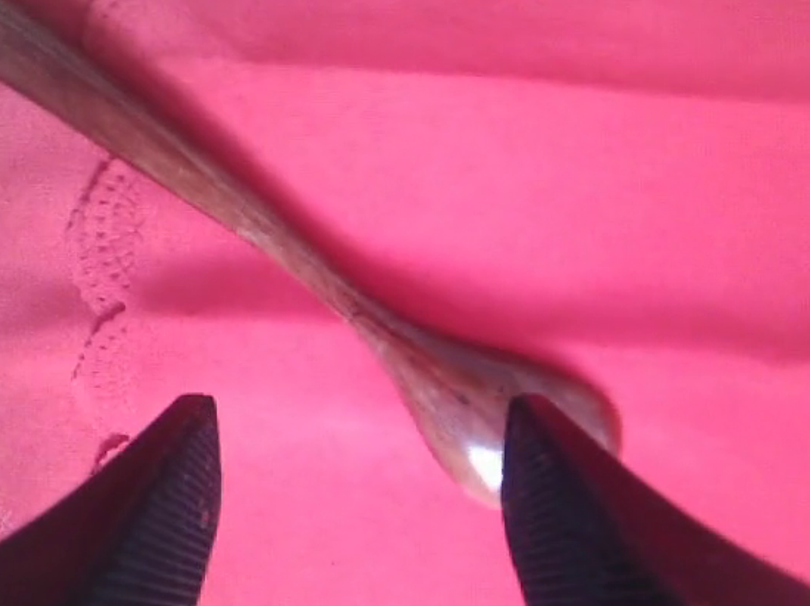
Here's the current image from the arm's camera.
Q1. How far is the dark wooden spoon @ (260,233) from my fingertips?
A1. ~6.0 cm

